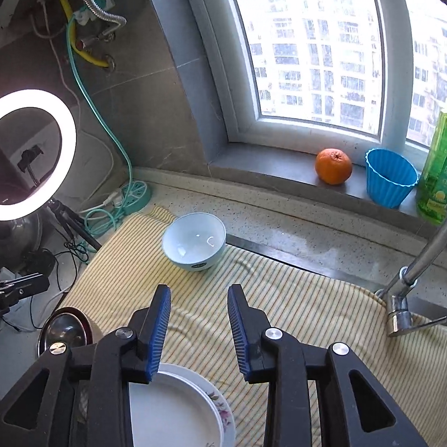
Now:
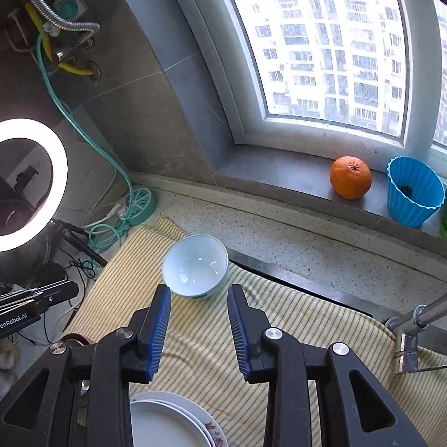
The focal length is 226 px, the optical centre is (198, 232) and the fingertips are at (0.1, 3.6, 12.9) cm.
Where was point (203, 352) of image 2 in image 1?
[202, 323]
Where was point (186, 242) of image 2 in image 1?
[184, 219]
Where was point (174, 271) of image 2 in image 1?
[173, 244]
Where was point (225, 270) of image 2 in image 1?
[222, 244]
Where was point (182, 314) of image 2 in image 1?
[179, 287]
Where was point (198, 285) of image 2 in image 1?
[195, 257]
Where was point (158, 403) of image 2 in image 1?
[162, 373]
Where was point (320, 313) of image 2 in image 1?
[313, 283]
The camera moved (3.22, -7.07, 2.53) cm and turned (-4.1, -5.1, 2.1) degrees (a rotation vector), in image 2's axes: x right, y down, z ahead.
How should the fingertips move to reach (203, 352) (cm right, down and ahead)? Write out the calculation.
Same point in image 1: (202, 323)
Lens distortion: too large to triangulate
Depth ≈ 31.6 cm
Right of the camera ≈ 0.8 cm
Down from the camera ≈ 18.7 cm
Offset = (right, down, depth) - fingertips = (0.8, 18.7, 31.6) - (0.1, 3.6, 12.9) = (0.7, 15.1, 18.7) cm
Is that point where the fingertips would close? no
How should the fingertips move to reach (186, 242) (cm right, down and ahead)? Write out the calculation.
Same point in image 1: (184, 219)
Lens distortion: small
Corrected for the turn = (184, 219) rotated by (4.1, 5.1, -2.1) degrees = (203, 203)
Disparity in y = 203 - 242 = -39 px
Pixels from centre = 203 - 232 = -29 px
Depth = (focal length · move down - pixels from centre · move ahead) / disparity = (226 · (-7.07) - (-29) · 2.53) / (-39) = (-1597.82 - (-73.37)) / (-39) = -1524.45 / (-39) = 39.1 cm
Right of the camera = (x - centre x) · depth / focal length = (186 - 198) · 39.1 / 226 = -2.1 cm
Down from the camera = (y - centre y) · depth / focal length = (242 - 232) · 39.1 / 226 = 1.7 cm
Offset = (right, down, depth) - fingertips = (-2.1, 1.7, 39.1) - (0.1, 3.6, 12.9) = (-2.2, -1.9, 26.2) cm
Is that point where the fingertips would close? no
